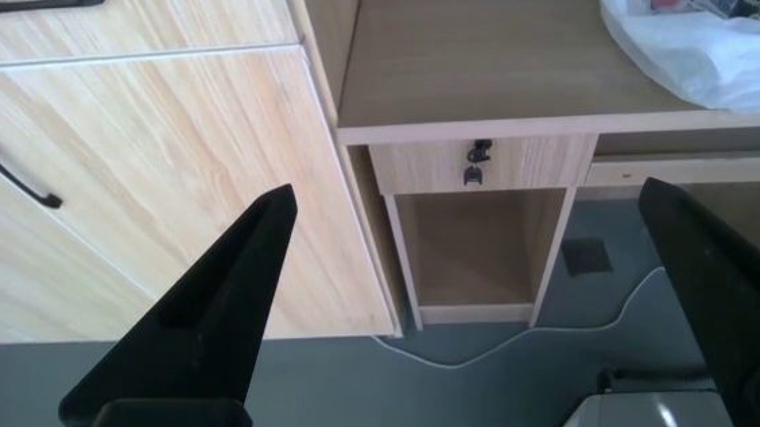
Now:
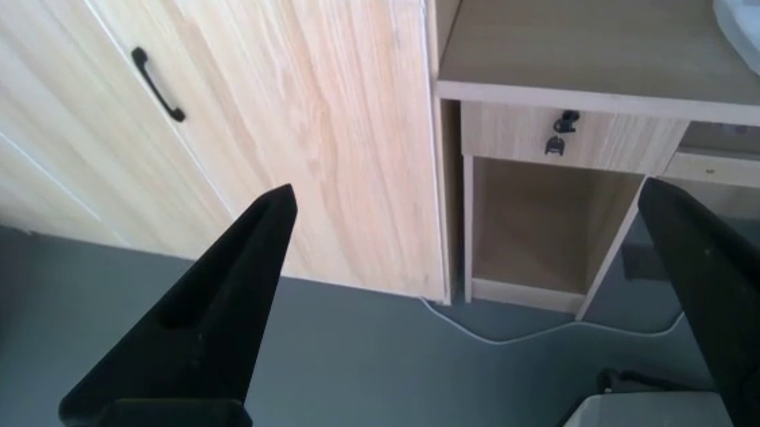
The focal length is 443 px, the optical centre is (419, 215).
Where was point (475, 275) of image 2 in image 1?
[421, 304]
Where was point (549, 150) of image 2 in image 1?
[467, 180]
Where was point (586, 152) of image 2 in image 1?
[506, 175]
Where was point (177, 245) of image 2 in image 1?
[92, 332]
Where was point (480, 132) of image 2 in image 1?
[394, 172]
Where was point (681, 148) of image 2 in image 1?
[595, 159]
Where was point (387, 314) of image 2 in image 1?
[339, 359]
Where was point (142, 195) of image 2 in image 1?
[34, 287]
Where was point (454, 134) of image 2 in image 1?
[370, 173]
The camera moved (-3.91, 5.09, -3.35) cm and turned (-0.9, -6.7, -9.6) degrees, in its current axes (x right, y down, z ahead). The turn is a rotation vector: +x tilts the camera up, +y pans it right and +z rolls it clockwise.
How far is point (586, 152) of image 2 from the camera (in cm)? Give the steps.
In image 1: (506, 175)
Lens distortion: small
Corrected for the turn = (506, 175) rotated by (0.9, 6.7, 9.6) degrees = (568, 187)
Shift in y = 187 - 152 = 35 px
Pixels from centre = 187 - 215 = -28 px
Depth = (focal length * move down - pixels from centre * move ahead) / shift = (443 * 5.09 - (-28) * (-3.35)) / 35 = (2254.87 - 93.8) / 35 = 2161.07 / 35 = 61.7 cm
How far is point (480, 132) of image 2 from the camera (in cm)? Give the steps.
In image 1: (394, 172)
Lens distortion: small
Corrected for the turn = (394, 172) rotated by (0.9, 6.7, 9.6) degrees = (454, 166)
Shift in y = 166 - 132 = 34 px
Pixels from centre = 166 - 215 = -49 px
Depth = (focal length * move down - pixels from centre * move ahead) / shift = (443 * 5.09 - (-49) * (-3.35)) / 34 = (2254.87 - 164.15) / 34 = 2090.72 / 34 = 61.5 cm
